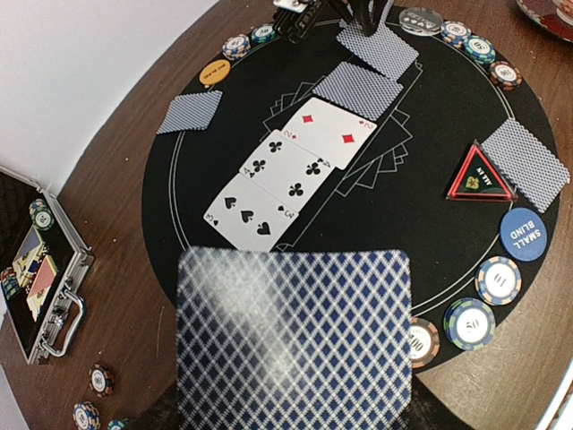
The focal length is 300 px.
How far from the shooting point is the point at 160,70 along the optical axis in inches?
17.31

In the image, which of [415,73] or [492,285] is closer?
[492,285]

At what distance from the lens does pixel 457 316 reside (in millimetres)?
202

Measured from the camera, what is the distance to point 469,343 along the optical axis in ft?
0.629

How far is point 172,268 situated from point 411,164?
260mm

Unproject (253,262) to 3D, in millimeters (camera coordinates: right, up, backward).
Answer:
(-10, -9, -75)

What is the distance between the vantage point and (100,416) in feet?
0.875

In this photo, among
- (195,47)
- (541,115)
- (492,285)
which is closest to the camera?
(492,285)

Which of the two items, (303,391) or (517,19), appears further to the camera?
(517,19)

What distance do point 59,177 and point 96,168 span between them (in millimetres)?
111

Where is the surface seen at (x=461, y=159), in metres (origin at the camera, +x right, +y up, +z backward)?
(0.157, 0.060, -0.249)

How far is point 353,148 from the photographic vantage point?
28.1 centimetres

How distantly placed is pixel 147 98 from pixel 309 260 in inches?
18.53

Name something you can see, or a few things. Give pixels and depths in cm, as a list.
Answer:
- red triangle marker (481, 176): 23.5 cm
- blue button (522, 234): 20.9 cm
- orange disc (214, 73): 38.0 cm

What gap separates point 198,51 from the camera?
0.425 m

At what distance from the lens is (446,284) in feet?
0.723

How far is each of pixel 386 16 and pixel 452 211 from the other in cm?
29.0

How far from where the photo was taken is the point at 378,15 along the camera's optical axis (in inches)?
10.76
